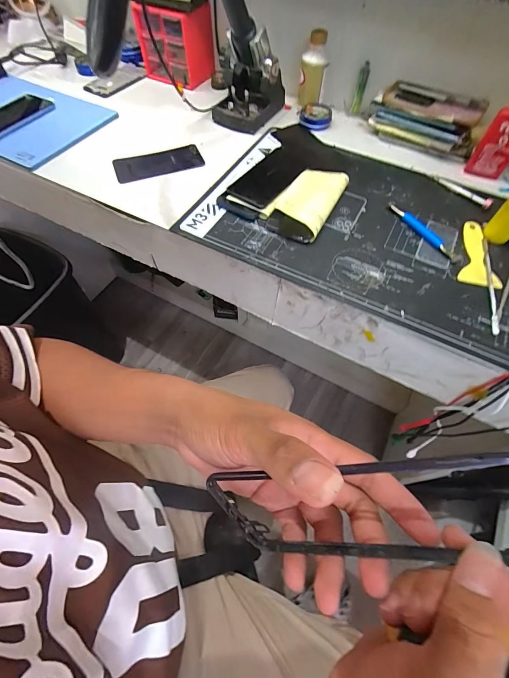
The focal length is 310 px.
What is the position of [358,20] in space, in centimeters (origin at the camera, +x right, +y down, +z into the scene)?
(17.7, -54.2, 53.0)

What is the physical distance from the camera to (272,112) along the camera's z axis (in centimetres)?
62.6

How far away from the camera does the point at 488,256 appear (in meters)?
0.439

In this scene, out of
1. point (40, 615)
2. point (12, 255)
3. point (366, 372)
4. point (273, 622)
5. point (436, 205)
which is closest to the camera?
point (40, 615)

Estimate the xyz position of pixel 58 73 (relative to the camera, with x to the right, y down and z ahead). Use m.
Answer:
(-0.403, -0.545, 0.640)

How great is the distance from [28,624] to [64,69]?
2.903ft

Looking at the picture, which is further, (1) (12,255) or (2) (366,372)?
(2) (366,372)

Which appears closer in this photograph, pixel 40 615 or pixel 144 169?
pixel 40 615

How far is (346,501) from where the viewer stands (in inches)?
7.95

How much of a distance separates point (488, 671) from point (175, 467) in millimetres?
418

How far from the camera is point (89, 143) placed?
552 millimetres

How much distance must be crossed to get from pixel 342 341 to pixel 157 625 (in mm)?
381

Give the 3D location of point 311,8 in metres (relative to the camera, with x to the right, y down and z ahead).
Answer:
(0.116, -0.679, 0.638)

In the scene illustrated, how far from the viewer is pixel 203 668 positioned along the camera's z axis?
1.156ft

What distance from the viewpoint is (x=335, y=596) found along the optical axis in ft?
0.546

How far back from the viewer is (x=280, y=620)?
423 mm

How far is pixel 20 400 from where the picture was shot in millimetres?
255

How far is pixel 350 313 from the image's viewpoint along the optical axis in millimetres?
411

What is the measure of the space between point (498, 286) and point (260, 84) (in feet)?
1.778

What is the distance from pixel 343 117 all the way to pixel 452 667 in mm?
771

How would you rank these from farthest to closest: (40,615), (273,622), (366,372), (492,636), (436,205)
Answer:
(366,372) → (436,205) → (273,622) → (40,615) → (492,636)

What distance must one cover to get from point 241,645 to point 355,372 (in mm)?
922
